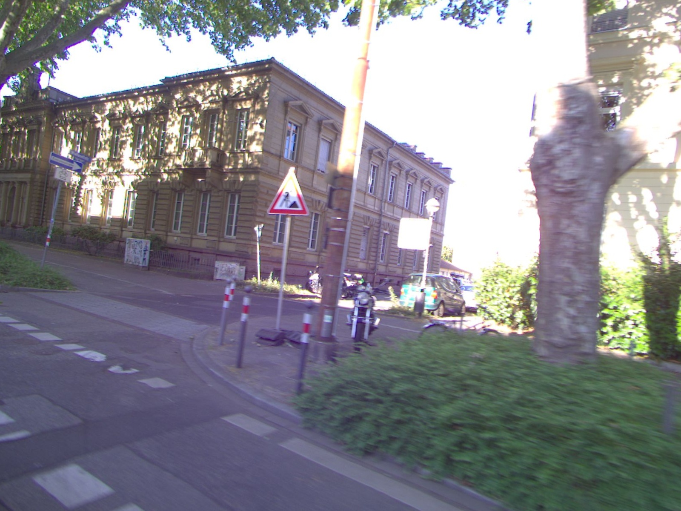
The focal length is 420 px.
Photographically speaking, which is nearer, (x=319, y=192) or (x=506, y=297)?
(x=506, y=297)

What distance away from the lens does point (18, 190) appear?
1334 inches

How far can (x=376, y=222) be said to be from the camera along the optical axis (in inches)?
1166

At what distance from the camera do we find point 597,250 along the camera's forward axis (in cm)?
425

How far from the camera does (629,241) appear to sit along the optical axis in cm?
1302

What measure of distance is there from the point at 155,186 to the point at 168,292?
1417 centimetres

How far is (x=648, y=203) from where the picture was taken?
12847 millimetres

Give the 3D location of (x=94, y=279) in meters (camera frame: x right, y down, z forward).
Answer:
(-8.23, 0.79, 14.30)

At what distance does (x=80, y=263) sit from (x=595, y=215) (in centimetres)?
2169

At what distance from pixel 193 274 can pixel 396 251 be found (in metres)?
17.3

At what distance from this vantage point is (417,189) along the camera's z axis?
34.4m

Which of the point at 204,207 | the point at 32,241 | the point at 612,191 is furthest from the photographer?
the point at 32,241

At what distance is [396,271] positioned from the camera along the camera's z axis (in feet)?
107

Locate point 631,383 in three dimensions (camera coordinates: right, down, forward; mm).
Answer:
(2561, 1079, 3592)

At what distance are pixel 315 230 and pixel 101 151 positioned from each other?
16.2m

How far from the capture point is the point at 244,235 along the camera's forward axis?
2093 cm

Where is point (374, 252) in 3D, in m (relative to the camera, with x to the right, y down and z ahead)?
(2.46, -0.20, 29.84)

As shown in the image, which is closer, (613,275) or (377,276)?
(613,275)

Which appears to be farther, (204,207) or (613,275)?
(204,207)

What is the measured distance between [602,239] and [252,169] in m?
18.4

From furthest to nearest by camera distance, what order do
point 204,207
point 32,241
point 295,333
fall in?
point 32,241, point 204,207, point 295,333

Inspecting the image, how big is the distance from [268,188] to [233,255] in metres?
3.69

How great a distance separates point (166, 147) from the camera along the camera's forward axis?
2485cm
